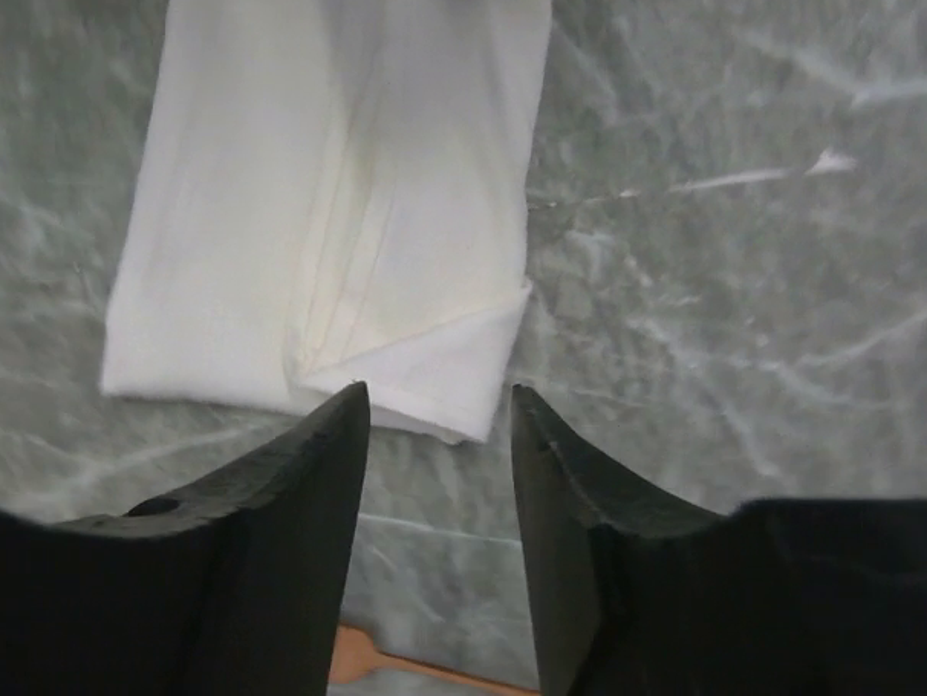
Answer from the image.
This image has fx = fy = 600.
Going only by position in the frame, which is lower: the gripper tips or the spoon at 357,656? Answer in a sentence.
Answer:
In the frame, the spoon at 357,656 appears lower than the gripper tips.
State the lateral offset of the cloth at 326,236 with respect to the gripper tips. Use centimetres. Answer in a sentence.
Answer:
The lateral shift required before the jaws line up with the cloth at 326,236 is 5.4 centimetres left.
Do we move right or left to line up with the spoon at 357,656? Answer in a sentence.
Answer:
The lateral correction needed for the spoon at 357,656 is to the left.
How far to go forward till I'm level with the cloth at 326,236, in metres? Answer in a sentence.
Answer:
The cloth at 326,236 lies ahead of the gripper tips, along the gripper axis, by 0.118 metres.
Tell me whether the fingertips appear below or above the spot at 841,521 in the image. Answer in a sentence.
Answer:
In the image, the fingertips are above the spot at 841,521.
